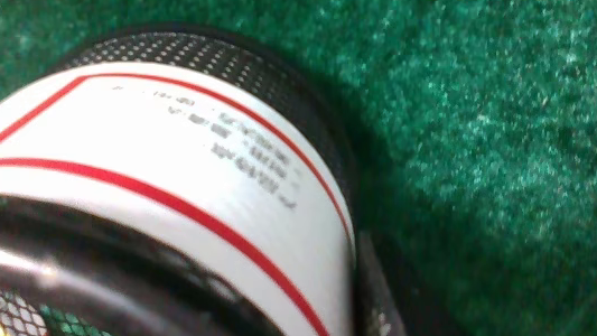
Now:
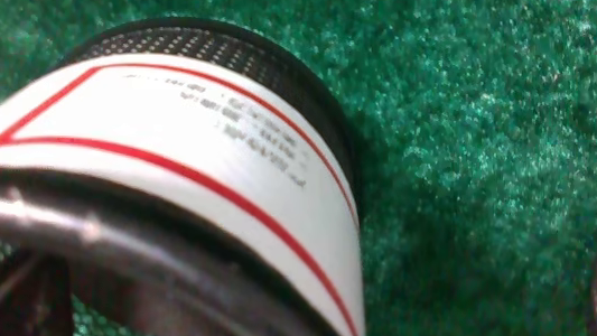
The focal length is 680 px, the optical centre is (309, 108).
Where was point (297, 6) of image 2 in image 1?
[316, 31]
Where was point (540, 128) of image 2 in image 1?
[529, 147]
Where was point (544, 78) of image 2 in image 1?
[534, 103]
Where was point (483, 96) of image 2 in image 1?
[479, 117]
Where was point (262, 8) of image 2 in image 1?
[285, 32]
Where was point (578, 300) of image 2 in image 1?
[558, 304]
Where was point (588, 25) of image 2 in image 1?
[574, 57]
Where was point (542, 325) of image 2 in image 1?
[525, 325]
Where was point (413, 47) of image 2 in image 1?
[418, 72]
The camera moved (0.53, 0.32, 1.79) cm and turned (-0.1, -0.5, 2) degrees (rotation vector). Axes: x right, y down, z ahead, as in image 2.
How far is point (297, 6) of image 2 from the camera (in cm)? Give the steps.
In image 1: (316, 31)
Lens distortion: small
With the camera's turn undone = (316, 31) rotated by (0.1, 0.5, -2) degrees = (319, 29)
Shift in y = 29 − 6 = 23 px
Pixels from centre = 29 − 108 = -79 px
Depth = (focal length × move down − pixels from centre × move ahead) / shift = (680 × 0.32 − (-79) × 1.79) / 23 = (217.6 − (-141.41)) / 23 = 359.01 / 23 = 15.6 cm
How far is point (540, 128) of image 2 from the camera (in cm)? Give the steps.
In image 1: (529, 147)
Lens distortion: small
With the camera's turn undone = (529, 147) rotated by (0.1, 0.5, -2) degrees = (537, 138)
Shift in y = 138 − 128 = 10 px
Pixels from centre = 138 − 108 = 30 px
Depth = (focal length × move down − pixels from centre × move ahead) / shift = (680 × 0.32 − 30 × 1.79) / 10 = (217.6 − 53.7) / 10 = 163.9 / 10 = 16.4 cm
